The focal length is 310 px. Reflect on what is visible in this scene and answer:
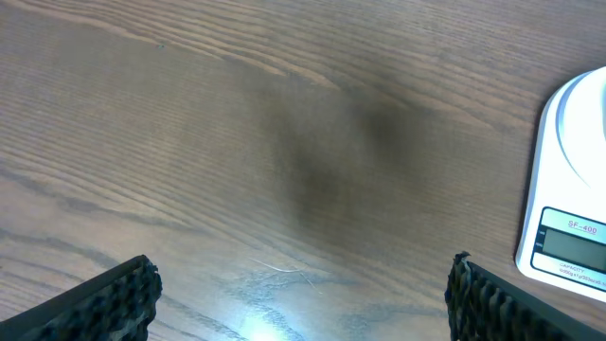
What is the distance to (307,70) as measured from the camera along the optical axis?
1.107 ft

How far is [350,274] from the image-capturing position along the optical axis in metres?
0.278

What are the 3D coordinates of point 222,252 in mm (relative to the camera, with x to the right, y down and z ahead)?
(-79, 76, 288)

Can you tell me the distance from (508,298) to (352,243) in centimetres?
21.6

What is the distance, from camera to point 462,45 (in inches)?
13.31

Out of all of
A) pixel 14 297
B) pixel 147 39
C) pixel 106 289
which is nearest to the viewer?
pixel 106 289

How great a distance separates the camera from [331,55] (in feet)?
1.120

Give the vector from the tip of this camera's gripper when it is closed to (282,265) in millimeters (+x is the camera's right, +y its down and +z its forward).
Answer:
(-20, 53, 187)

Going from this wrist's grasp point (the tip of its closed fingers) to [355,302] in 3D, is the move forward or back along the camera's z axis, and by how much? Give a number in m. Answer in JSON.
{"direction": "forward", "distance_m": 0.176}

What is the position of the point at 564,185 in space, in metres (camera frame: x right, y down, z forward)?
(0.228, 0.013, 0.268)

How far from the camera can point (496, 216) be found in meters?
0.286

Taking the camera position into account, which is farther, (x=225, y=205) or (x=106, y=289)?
(x=225, y=205)

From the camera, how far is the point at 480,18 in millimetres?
347

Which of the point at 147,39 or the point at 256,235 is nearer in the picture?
the point at 256,235

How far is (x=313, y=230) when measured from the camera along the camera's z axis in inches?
11.41

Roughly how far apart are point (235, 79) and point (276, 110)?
0.060 m

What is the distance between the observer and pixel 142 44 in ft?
1.170

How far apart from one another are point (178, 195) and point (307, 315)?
6.60 inches

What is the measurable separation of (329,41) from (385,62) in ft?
0.222

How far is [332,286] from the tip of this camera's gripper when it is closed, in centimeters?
19.5

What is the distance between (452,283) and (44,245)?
1.192ft

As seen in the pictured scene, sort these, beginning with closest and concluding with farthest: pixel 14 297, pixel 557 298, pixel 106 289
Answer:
pixel 106 289
pixel 557 298
pixel 14 297

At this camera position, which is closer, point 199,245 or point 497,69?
point 199,245

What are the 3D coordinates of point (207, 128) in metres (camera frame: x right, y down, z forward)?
(-0.103, -0.045, 0.323)

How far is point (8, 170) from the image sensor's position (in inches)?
12.58

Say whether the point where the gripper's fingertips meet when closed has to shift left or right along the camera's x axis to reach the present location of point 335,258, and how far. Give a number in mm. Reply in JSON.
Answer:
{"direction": "right", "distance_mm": 28}

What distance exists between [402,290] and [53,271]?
327mm
